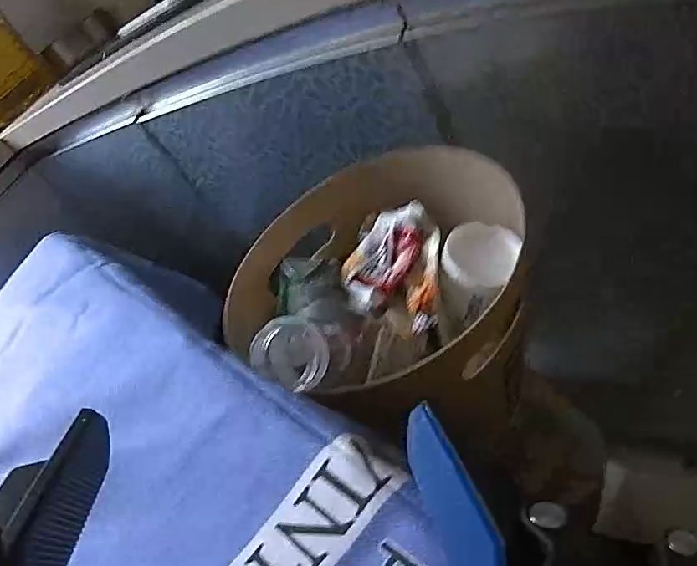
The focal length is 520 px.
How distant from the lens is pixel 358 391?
0.254 meters

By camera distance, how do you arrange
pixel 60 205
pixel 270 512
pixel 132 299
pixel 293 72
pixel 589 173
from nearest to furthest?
pixel 270 512, pixel 132 299, pixel 589 173, pixel 293 72, pixel 60 205

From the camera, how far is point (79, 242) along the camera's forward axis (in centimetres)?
47.5

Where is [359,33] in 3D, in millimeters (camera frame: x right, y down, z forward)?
(15, -201, 383)

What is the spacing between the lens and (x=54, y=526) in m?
0.077

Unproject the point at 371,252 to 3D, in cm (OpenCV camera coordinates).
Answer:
(1.7, -2.2, 37.4)

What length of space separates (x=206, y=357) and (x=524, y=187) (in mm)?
311

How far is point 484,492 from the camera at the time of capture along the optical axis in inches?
3.43

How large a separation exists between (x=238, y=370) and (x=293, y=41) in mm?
307

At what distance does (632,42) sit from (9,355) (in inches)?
21.42

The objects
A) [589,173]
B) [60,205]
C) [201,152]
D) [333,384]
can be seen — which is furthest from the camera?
[60,205]

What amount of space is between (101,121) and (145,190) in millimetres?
130

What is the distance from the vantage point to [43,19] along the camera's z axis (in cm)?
95.5

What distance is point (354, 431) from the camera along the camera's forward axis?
208 millimetres

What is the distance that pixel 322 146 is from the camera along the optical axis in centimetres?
50.1

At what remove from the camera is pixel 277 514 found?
19.2 cm

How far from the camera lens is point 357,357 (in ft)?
0.953

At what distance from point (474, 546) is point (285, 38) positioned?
16.98 inches

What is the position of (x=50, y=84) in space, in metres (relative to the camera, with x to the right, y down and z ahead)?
(-0.660, -0.462, 0.959)

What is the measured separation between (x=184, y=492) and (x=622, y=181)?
0.385 meters

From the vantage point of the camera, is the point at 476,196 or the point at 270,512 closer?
the point at 270,512

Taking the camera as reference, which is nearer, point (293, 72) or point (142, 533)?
point (142, 533)
